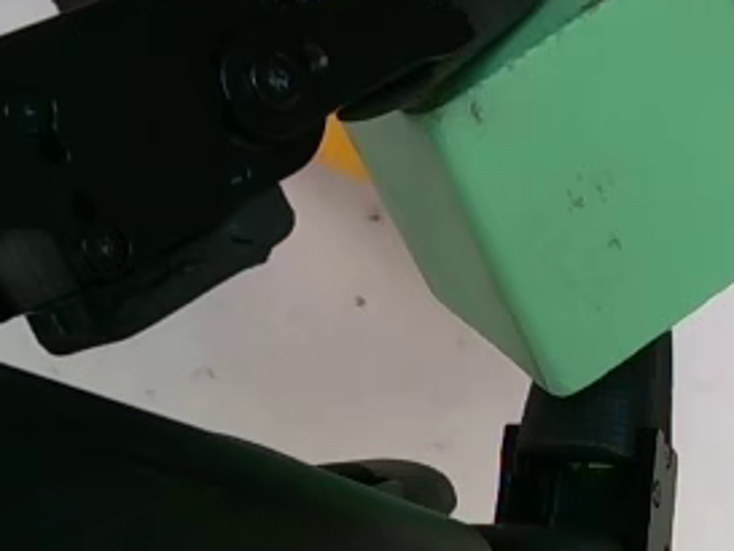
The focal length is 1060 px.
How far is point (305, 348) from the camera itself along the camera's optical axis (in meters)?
0.302

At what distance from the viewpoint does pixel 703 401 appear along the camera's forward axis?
1.204ft

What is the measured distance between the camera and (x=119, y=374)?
0.933ft

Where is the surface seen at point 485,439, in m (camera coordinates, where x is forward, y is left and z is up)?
(0.335, -0.038, -0.052)

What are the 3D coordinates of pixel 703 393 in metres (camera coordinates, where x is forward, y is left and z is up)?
(0.366, -0.118, -0.041)

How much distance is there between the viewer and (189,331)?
28.8cm

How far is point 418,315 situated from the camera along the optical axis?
1.027ft

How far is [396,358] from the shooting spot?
0.315 meters

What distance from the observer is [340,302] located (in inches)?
11.90

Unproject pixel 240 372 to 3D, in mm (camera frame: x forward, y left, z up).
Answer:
(297, 35, -27)

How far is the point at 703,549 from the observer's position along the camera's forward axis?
0.386 meters

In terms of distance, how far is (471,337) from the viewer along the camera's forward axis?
1.058 ft
